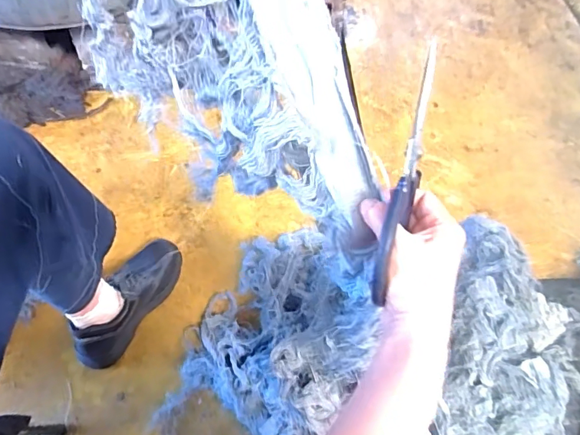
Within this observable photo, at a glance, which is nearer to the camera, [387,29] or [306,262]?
[306,262]

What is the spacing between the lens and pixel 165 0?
0.44m

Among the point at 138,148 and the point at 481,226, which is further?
the point at 138,148

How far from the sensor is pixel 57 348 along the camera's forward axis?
2.625 ft

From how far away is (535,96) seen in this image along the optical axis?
1.28 meters

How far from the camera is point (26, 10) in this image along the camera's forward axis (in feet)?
3.38

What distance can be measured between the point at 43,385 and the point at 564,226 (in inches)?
44.69

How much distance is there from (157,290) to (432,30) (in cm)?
113.3

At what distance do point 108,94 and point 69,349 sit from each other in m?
0.68

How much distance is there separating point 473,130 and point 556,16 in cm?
67.3

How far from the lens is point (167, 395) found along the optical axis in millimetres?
773

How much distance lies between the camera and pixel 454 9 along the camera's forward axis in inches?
59.11

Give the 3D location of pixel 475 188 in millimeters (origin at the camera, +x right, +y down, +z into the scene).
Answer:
(446, -70, 1071)

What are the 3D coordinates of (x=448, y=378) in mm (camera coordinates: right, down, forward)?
(245, 248, 686)

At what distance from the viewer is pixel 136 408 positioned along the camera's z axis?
76.3 cm

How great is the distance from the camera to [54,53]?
4.002ft

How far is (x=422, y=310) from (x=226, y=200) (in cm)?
78.3

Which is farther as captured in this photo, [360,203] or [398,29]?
[398,29]

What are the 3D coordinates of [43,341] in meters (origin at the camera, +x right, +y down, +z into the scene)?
(-0.448, 0.226, 0.810)

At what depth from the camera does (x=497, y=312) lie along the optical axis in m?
0.73

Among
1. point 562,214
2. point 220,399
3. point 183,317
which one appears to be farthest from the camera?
point 562,214

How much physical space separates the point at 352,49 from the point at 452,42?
13.77 inches

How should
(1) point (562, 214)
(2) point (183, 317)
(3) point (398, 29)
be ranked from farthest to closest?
(3) point (398, 29)
(1) point (562, 214)
(2) point (183, 317)
